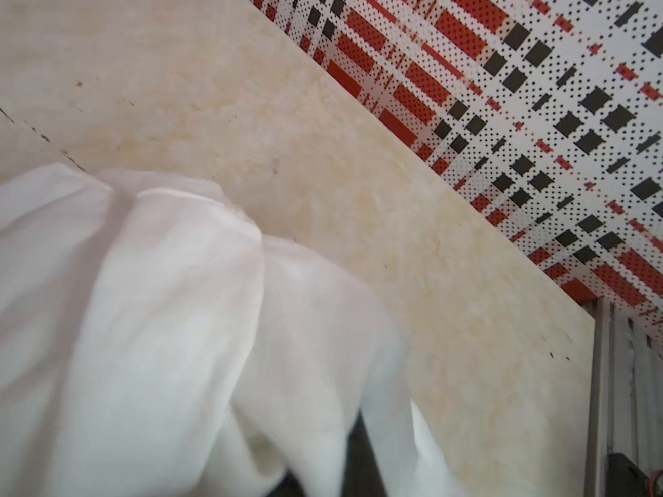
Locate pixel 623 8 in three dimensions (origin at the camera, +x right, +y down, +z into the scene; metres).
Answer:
(0.284, -0.220, 0.326)

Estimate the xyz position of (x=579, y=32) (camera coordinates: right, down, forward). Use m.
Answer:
(0.260, -0.214, 0.352)

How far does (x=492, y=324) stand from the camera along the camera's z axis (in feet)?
1.214

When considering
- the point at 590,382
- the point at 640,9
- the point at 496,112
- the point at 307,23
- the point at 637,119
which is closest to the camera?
the point at 640,9

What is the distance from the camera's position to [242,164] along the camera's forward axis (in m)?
0.332

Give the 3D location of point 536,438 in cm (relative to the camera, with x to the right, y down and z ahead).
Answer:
(18.4, 15.8, 32.3)

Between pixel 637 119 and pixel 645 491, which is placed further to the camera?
pixel 637 119

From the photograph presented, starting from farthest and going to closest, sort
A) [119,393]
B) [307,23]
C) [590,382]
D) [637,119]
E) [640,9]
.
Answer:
[307,23] > [590,382] > [637,119] > [640,9] > [119,393]

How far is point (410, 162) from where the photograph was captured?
45.5 centimetres

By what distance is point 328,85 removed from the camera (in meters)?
0.467

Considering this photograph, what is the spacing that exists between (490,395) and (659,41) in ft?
1.169

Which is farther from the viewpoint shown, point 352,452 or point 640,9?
point 640,9

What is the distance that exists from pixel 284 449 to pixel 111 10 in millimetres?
480

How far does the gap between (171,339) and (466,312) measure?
0.343 m

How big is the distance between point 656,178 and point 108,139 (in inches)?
22.03

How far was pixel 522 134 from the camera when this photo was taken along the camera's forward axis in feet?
1.410

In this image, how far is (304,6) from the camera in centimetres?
50.5

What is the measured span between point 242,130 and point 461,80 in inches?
11.39

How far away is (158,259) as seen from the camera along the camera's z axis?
0.256 ft

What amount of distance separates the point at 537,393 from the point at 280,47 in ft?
1.640

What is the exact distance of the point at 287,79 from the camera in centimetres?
43.5

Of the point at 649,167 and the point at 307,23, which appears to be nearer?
the point at 649,167

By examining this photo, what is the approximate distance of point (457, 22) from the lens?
15.99 inches
